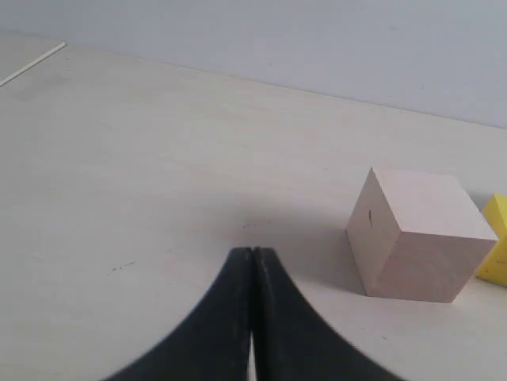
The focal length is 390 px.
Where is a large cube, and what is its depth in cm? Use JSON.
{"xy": [419, 233], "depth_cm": 29.0}
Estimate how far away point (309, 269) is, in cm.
34.6
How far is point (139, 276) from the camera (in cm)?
31.5
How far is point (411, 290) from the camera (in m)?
0.330
